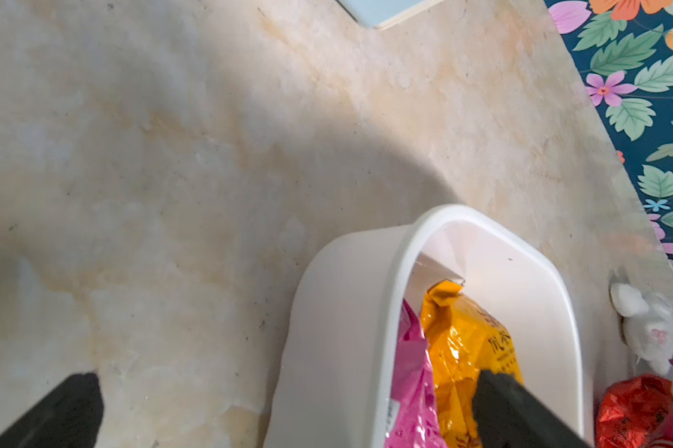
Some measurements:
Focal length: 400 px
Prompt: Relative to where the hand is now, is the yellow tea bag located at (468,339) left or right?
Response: Right.

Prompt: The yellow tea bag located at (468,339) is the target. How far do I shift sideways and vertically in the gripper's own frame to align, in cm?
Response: You'd move 7.3 cm right and 5.4 cm down.

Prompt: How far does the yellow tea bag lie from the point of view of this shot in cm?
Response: Its depth is about 17.4 cm.

